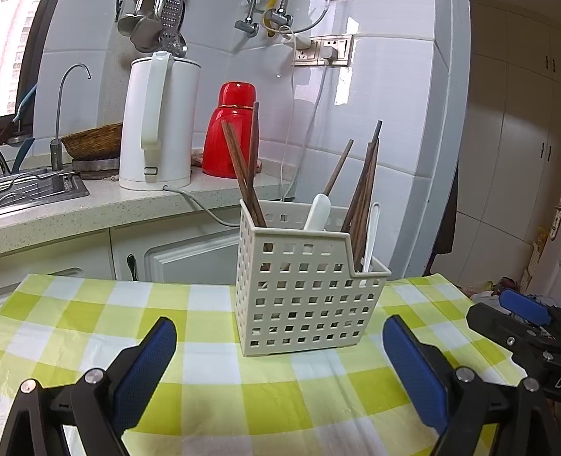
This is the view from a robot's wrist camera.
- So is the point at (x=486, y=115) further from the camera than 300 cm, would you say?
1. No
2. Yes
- 1
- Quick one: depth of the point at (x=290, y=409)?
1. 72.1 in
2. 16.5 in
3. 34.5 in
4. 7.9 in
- 4
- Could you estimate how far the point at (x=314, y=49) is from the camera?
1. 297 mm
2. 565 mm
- 2
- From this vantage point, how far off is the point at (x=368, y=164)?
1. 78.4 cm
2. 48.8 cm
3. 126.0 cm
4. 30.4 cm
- 4
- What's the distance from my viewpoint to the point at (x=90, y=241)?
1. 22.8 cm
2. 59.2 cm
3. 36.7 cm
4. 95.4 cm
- 3
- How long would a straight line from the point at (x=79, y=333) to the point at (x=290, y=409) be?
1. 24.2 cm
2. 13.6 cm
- 1
